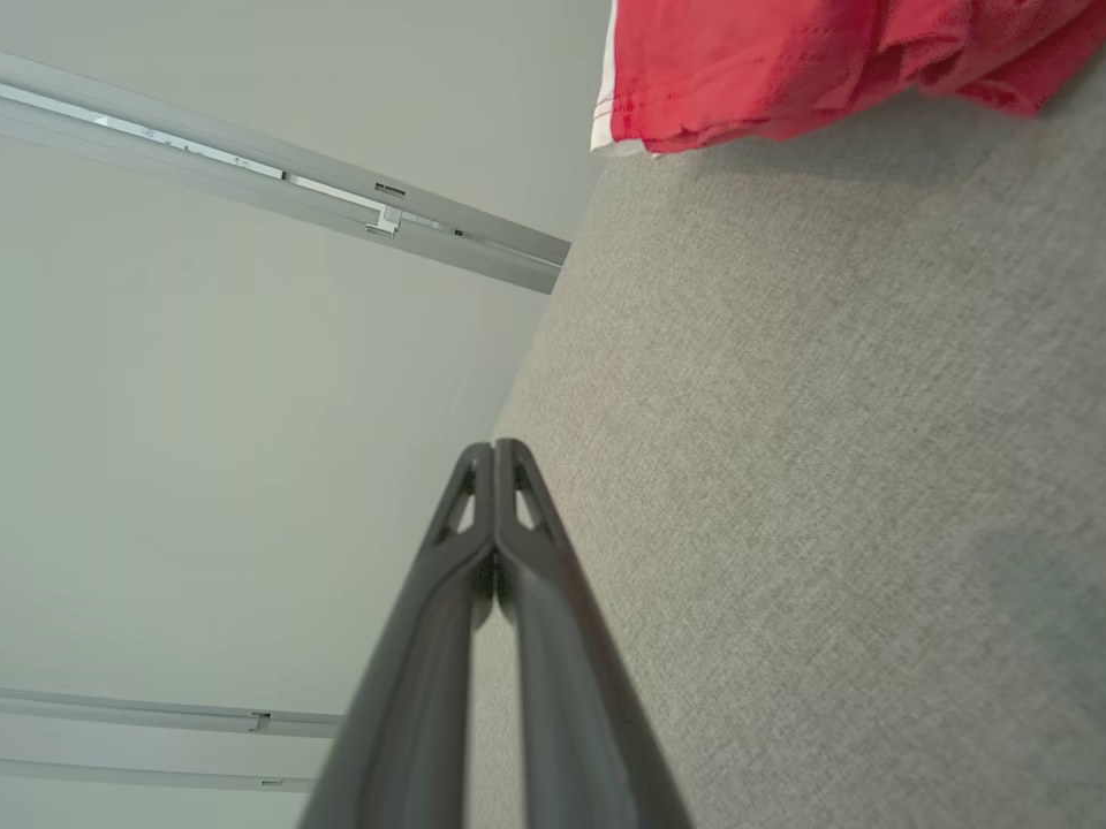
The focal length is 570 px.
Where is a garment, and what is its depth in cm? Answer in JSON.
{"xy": [775, 58], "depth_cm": 12.6}
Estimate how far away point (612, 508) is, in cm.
25.6
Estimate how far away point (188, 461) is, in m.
0.813
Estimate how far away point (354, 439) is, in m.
0.830
